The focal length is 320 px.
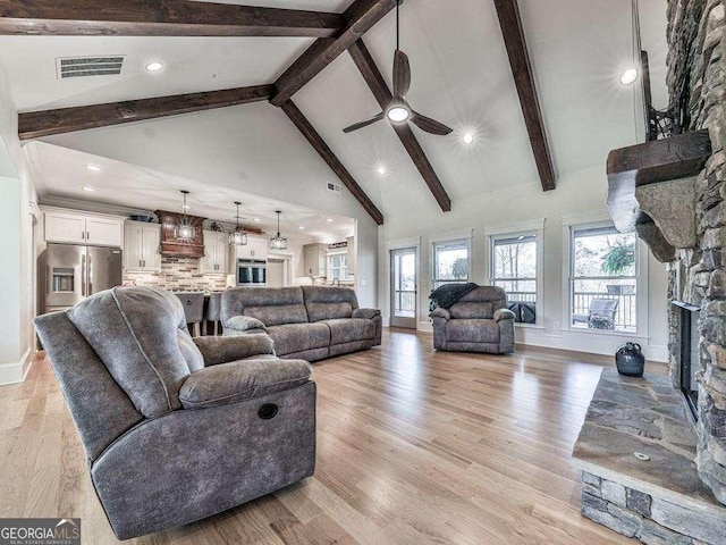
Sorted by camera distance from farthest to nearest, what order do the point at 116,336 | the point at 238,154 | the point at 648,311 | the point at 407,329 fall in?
the point at 407,329 > the point at 238,154 > the point at 648,311 > the point at 116,336

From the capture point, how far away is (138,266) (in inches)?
247

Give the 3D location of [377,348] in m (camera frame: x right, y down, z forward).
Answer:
(0.23, 1.22, 5.15)

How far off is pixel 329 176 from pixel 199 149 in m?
2.72

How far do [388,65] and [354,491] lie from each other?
5108 millimetres

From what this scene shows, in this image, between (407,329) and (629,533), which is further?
(407,329)

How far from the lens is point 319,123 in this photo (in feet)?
20.1

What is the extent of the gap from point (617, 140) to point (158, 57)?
5776mm

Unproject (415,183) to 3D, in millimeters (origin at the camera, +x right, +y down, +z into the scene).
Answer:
(1091, -1842, 6566)

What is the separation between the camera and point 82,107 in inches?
143

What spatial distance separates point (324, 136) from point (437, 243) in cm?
323

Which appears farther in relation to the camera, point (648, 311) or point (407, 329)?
point (407, 329)

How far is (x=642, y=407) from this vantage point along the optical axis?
209 centimetres

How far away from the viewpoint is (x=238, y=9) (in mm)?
3094

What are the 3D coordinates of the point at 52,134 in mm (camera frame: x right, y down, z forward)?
(-3498, -1554, 3578)

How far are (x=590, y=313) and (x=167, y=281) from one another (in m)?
7.98

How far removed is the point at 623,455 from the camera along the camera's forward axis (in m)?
1.51

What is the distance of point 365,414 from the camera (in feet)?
8.31

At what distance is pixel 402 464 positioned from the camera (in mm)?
1842

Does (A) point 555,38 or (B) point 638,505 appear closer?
(B) point 638,505

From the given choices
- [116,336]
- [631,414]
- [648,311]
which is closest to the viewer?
[116,336]

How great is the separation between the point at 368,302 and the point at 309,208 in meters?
2.71

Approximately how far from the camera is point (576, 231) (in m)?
5.05
